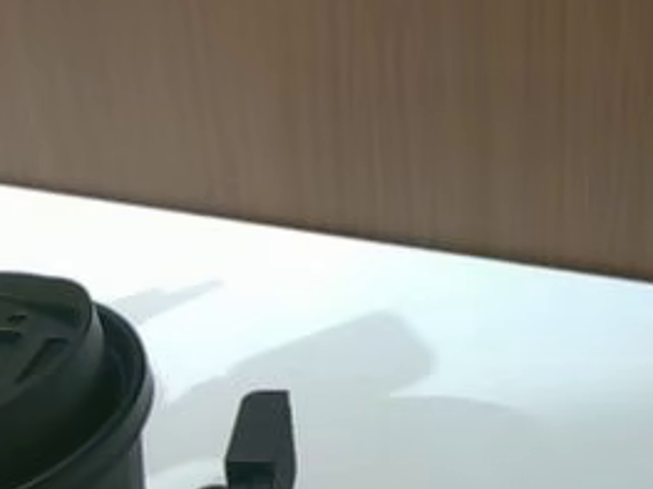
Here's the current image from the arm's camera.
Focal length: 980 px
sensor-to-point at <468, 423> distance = 35.9 centimetres
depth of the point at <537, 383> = 37.4 centimetres
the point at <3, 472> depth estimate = 21.4 centimetres
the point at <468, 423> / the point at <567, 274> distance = 11.0 centimetres
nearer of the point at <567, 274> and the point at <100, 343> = the point at <100, 343>
